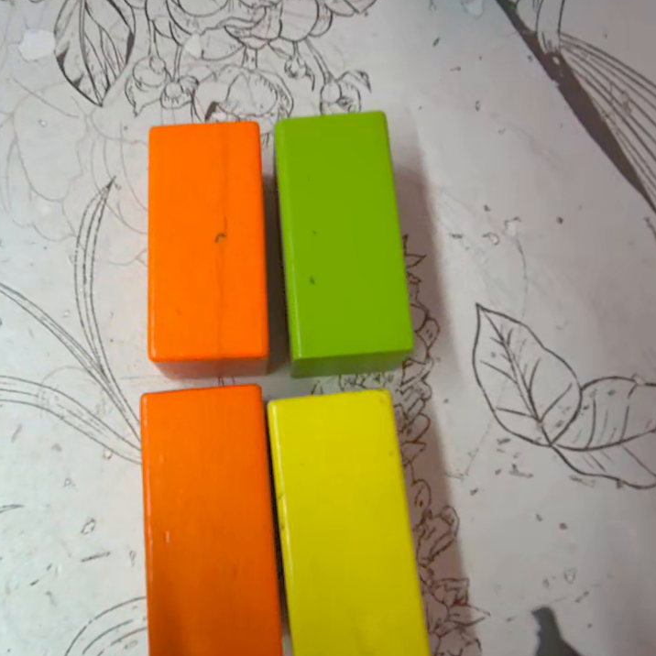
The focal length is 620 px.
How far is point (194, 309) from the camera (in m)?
0.15
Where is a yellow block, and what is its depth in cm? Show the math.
Pixel: (345, 541)
Endpoints: (282, 549), (411, 531)
Span in pixels = sqrt((411 - 282)^2 + (549 - 531)^2) = 130 px
Physical span ≈ 3.0 cm
Distance = focal length * physical span / span in pixels = 620 * 3.0 / 130 = 14.3 cm
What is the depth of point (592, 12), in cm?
20.1
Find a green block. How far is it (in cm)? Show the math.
Pixel: (337, 237)
Endpoints: (282, 248), (401, 238)
Span in pixels = sqrt((401 - 282)^2 + (248 - 238)^2) = 119 px
Physical span ≈ 3.0 cm
Distance = focal length * physical span / span in pixels = 620 * 3.0 / 119 = 15.6 cm
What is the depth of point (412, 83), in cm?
19.8
